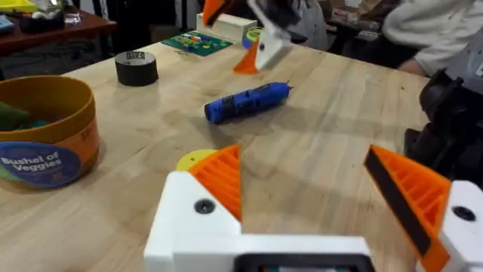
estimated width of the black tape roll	84 mm.
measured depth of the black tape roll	575 mm.
